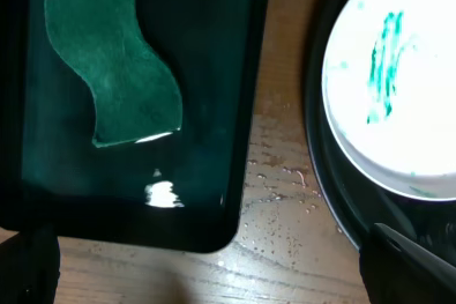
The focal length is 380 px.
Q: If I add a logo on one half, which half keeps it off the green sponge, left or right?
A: right
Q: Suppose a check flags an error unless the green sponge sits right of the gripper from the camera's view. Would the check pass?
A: no
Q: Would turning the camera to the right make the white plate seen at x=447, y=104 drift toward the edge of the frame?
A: no
